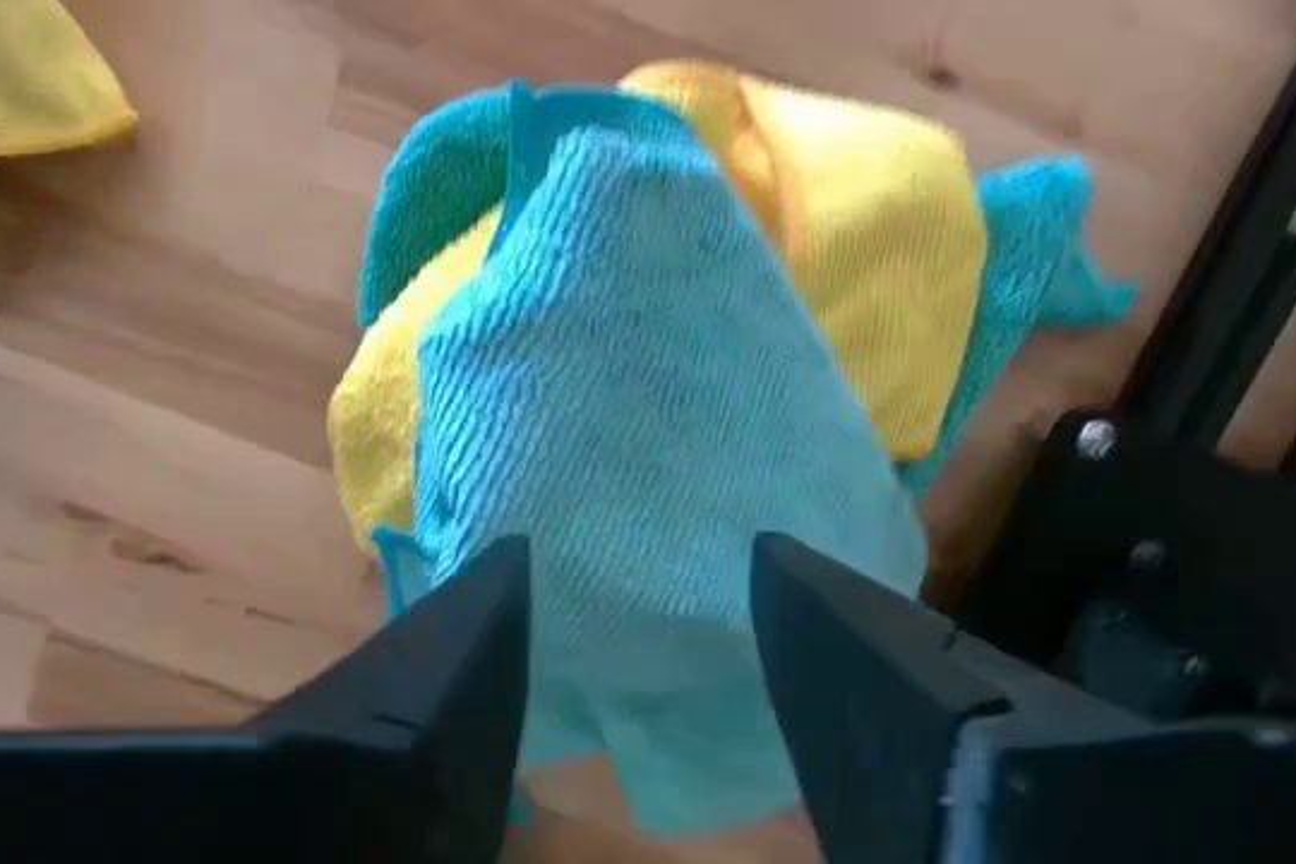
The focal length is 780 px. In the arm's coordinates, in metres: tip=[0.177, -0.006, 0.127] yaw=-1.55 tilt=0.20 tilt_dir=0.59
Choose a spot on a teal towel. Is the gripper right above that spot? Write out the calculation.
Teal towel: pixel (634, 411)
Spot straight below the gripper: (657, 484)
Error right in the picture ≈ -0.005 m
Error up in the picture ≈ 0.014 m
Picture right, in the arm's axes = (cos(yaw), sin(yaw)) = (cos(-1.55), sin(-1.55)) = (0.021, -1.000)
Picture up, in the arm's axes = (-sin(yaw), cos(yaw)) = (1.000, 0.021)
Move = error right × picture right + error up × picture up = -0.005 × (0.021, -1.000) + 0.014 × (1.000, 0.021) = (0.014, 0.005) m
Target = tip + move = (0.177, -0.006) + (0.014, 0.005) = (0.191, -0.001) m
Length of the move = √(0.014² + 0.005²) = 0.015 m
Lined up (within 0.02 m)? 0.015 < 0.02, so yes
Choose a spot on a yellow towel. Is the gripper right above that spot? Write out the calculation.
Yellow towel: pixel (850, 195)
Spot straight below the gripper: (657, 484)
Error right in the picture ≈ 0.043 m
Error up in the picture ≈ 0.059 m
Picture right, in the arm's axes = (cos(yaw), sin(yaw)) = (cos(-1.55), sin(-1.55)) = (0.021, -1.000)
Picture up, in the arm's axes = (-sin(yaw), cos(yaw)) = (1.000, 0.021)
Move = error right × picture right + error up × picture up = 0.043 × (0.021, -1.000) + 0.059 × (1.000, 0.021) = (0.060, -0.042) m
Target = tip + move = (0.177, -0.006) + (0.060, -0.042) = (0.237, -0.048) m
Length of the move = √(0.060² + (-0.042)²) = 0.073 m
Lined up (within 0.02 m)? 0.073 ≥ 0.02, so no
